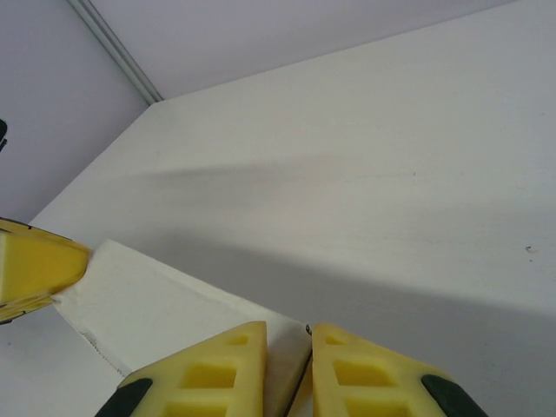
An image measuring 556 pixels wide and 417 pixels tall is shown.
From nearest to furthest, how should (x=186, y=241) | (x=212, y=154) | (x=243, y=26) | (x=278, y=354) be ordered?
(x=278, y=354) < (x=186, y=241) < (x=212, y=154) < (x=243, y=26)

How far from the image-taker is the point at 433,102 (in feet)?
0.992

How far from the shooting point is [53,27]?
0.605 m

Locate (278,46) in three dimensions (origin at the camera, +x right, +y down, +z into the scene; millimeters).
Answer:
(-2, -261, 545)

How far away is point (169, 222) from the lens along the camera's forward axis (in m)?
0.361

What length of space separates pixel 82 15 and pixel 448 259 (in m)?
0.759

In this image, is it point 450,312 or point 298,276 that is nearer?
point 450,312

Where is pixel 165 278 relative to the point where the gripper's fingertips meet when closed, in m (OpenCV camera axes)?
(-0.049, -0.006, 0.048)

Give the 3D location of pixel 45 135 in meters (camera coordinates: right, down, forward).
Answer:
(-0.422, -0.130, 0.606)

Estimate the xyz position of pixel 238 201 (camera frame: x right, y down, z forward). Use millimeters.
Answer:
(-40, -6, 330)

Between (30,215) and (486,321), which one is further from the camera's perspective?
(30,215)

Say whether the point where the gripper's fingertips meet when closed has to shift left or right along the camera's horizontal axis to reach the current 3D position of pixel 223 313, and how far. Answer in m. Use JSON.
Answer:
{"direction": "left", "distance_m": 0.020}

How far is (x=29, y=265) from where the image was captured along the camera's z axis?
0.150m

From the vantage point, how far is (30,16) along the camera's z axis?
574mm

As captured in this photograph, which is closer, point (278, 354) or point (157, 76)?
point (278, 354)

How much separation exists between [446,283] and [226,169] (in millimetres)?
266

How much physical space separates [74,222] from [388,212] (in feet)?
1.447

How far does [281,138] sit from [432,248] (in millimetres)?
221

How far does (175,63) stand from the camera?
663mm

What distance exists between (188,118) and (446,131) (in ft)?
1.410

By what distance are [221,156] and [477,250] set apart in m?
0.303

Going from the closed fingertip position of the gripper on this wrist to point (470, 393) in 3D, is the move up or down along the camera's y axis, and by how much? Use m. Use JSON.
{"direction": "down", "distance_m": 0.046}

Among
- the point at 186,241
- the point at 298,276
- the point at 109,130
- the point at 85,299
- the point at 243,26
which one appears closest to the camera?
the point at 85,299

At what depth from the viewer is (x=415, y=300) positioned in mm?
187

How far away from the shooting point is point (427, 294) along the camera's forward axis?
0.186 metres

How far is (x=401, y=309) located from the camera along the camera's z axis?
0.186m

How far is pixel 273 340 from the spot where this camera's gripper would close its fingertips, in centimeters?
0.3
